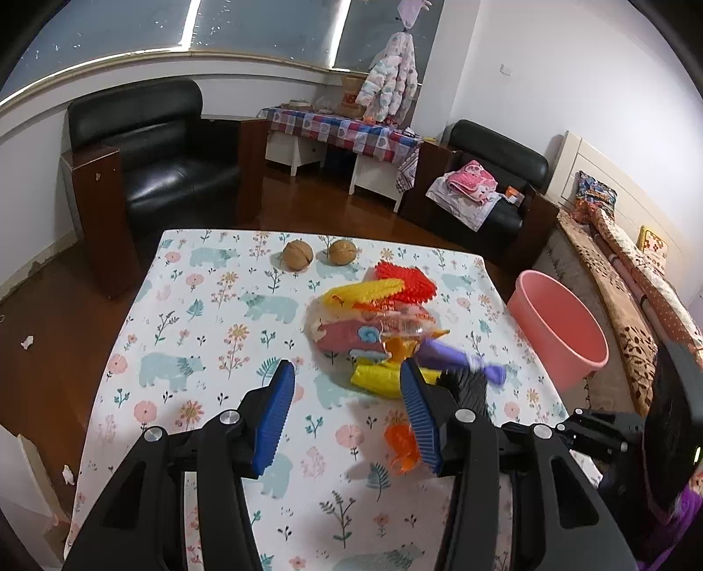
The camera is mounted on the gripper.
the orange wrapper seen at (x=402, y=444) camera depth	17.7 cm
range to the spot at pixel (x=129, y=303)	76.5 cm
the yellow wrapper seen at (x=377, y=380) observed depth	21.8 cm
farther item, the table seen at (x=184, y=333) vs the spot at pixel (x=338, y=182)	the spot at pixel (x=338, y=182)
